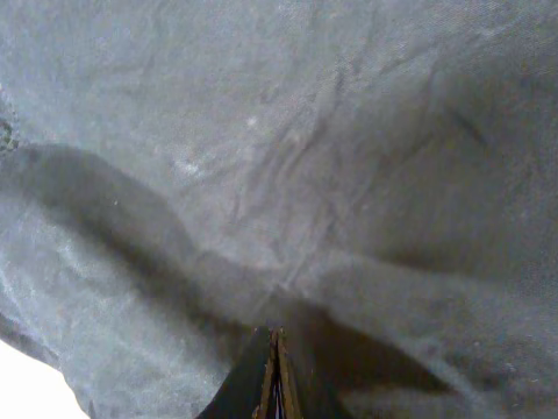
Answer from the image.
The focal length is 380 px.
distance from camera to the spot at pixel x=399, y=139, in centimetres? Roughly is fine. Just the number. 11
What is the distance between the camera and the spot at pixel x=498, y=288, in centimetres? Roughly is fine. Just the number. 10
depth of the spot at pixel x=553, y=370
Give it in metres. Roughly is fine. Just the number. 0.10
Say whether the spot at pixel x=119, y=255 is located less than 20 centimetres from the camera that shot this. yes
